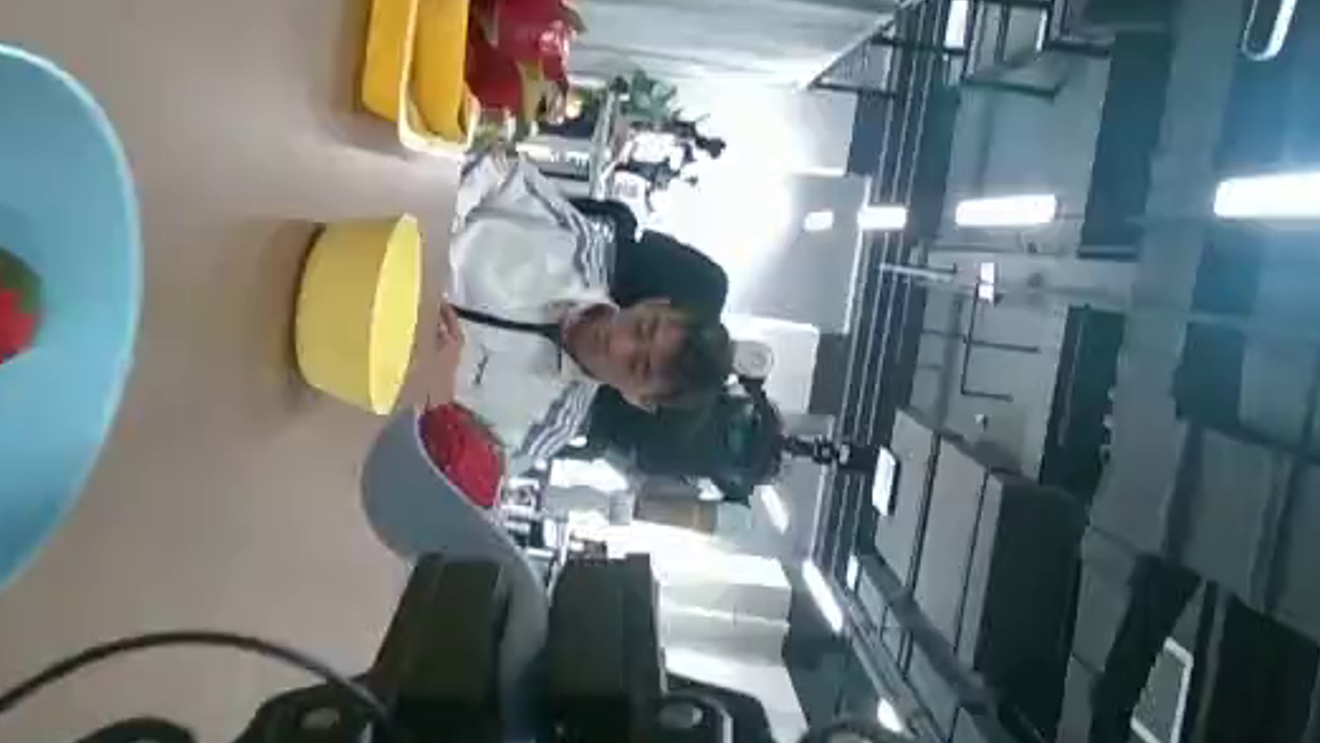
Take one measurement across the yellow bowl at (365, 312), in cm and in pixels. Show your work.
True size ≈ 10.1 cm
Edges: (347, 401), (365, 220)
Apparent size = √((365 - 347)² + (401 - 220)²) = 182 px
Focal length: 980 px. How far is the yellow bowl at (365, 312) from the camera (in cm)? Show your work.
Depth = focal length · true size / apparent size = 980 · 10.1 / 182 = 54.4 cm
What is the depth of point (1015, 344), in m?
5.945
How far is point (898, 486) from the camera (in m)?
6.578
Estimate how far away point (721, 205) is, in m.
6.524
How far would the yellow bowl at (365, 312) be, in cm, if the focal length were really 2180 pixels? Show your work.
Depth = focal length · true size / apparent size = 2180 · 10.1 / 182 = 121.0 cm
